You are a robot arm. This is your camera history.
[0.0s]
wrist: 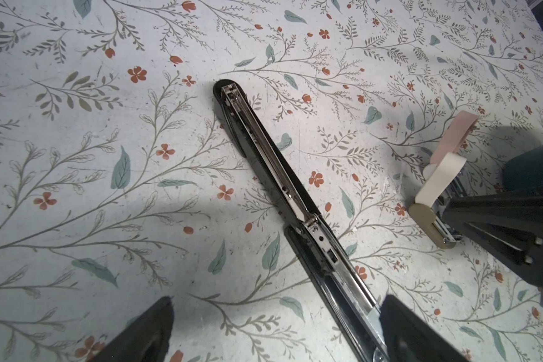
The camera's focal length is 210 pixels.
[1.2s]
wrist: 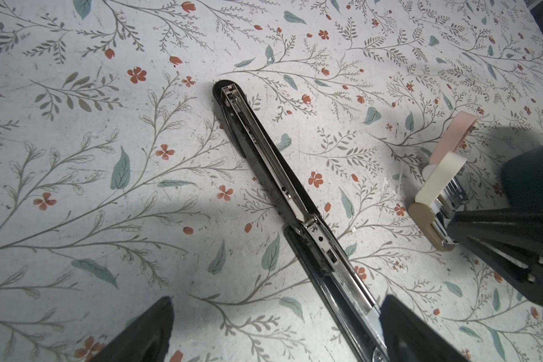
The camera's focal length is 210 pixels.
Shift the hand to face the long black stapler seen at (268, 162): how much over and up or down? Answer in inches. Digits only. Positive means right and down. [-0.2, -0.9]
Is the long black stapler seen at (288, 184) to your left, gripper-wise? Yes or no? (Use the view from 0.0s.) No
